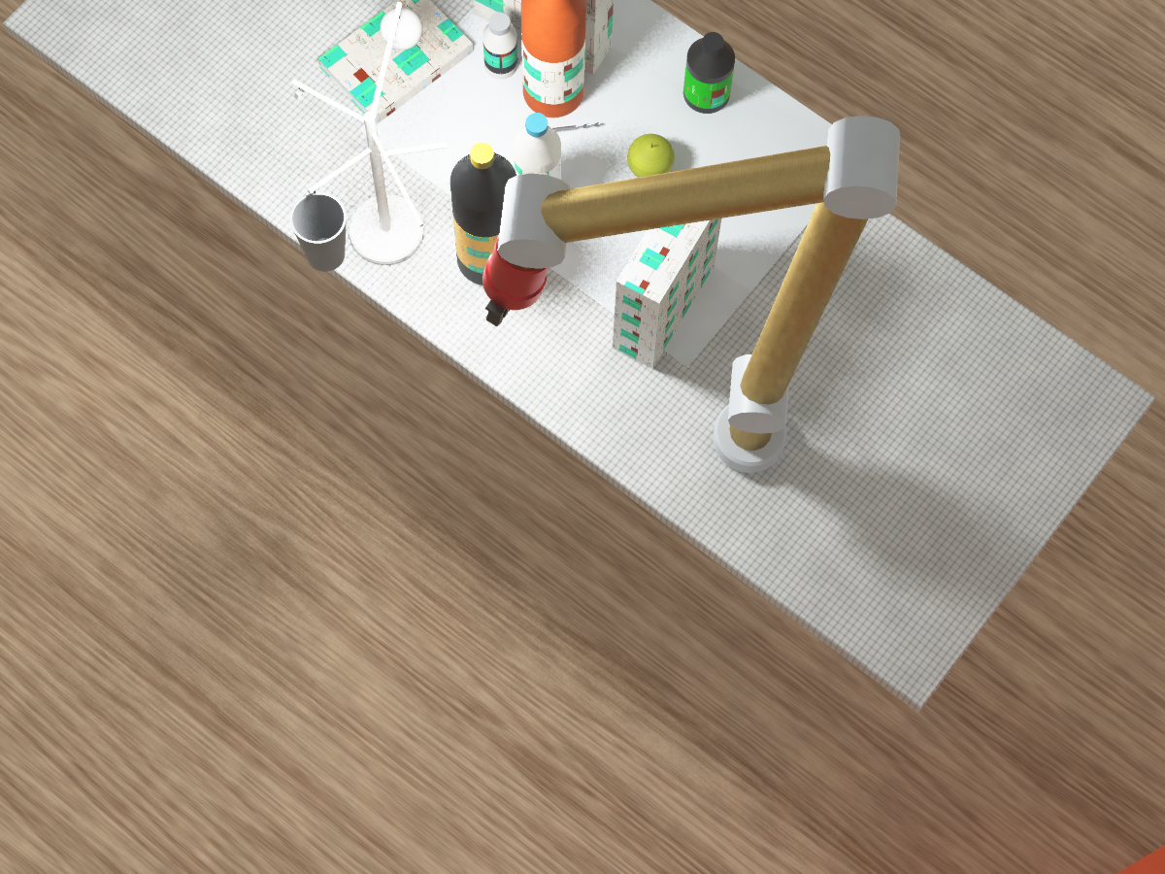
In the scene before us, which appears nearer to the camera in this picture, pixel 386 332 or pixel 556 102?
pixel 556 102

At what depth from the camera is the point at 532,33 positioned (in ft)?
10.257

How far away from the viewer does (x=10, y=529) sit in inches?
149.62

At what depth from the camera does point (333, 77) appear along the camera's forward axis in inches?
131.20

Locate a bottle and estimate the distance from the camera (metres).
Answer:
[500,47], 3.265 metres

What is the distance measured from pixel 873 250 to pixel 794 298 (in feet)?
2.077

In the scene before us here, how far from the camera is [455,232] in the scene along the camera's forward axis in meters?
3.133

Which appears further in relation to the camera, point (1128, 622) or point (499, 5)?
point (1128, 622)

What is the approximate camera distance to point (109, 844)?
11.878 ft

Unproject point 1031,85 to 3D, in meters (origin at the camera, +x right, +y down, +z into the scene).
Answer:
(0.796, -0.622, 4.116)

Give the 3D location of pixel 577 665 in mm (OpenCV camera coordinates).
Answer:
(-9, 367, 3731)

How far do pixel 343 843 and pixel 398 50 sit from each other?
4.030 ft

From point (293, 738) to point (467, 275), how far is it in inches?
35.11

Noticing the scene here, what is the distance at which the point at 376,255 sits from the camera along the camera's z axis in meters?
3.231

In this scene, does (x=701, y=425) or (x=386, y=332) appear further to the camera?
(x=386, y=332)

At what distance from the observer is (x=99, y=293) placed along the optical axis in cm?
395.1

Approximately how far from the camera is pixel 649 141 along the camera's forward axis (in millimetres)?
3246

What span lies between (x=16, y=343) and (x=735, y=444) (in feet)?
4.654
